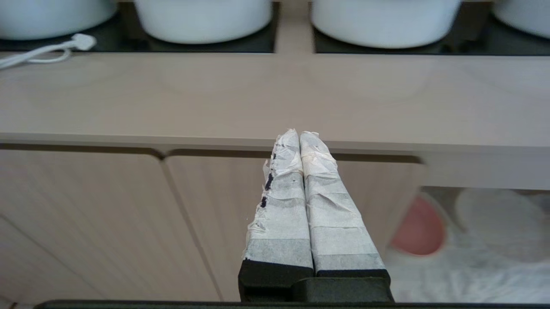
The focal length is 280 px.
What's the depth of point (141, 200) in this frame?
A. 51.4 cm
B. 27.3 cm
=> A
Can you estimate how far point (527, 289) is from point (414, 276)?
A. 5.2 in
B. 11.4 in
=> B
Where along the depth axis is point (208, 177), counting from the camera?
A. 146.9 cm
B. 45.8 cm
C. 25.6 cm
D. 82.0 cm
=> B
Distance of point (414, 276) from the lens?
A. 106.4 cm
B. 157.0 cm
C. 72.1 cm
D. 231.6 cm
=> C
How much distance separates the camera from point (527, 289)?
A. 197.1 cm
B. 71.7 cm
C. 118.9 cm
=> B
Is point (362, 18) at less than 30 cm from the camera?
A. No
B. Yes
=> A
